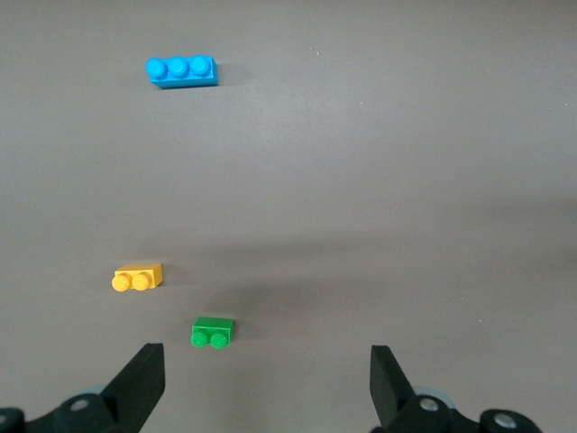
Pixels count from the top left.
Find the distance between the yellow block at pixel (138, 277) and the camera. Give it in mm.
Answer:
547 mm
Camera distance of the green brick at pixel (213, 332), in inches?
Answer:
22.5 in
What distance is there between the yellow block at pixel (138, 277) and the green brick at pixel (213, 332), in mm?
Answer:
148 mm
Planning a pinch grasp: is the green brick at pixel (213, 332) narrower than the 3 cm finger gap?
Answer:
No
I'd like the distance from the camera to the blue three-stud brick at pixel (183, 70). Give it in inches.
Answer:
19.8 in
